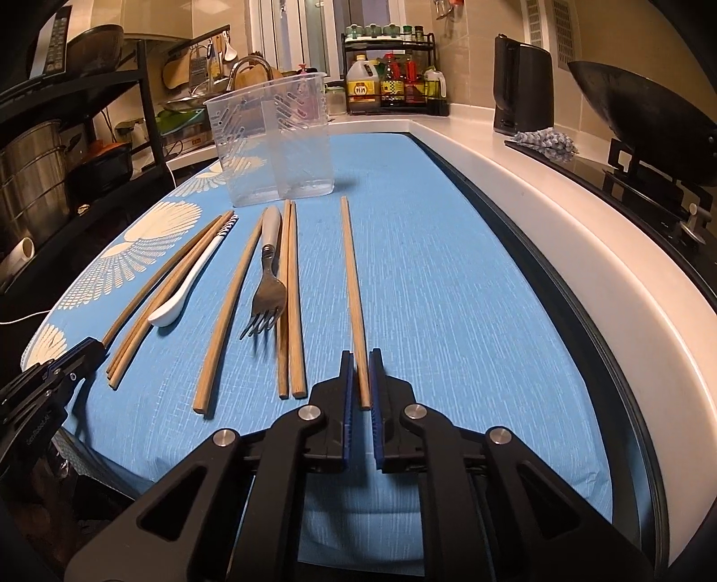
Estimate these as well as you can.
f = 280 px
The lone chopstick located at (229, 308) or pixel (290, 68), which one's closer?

The lone chopstick located at (229, 308).

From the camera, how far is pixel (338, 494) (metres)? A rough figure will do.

Roughly 0.09 m.

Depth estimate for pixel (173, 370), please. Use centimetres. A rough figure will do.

Roughly 13 cm.

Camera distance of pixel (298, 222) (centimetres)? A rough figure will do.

Roughly 26 cm.

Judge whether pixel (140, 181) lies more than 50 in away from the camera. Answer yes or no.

No.

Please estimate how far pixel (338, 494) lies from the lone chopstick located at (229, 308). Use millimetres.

Roughly 127 mm.

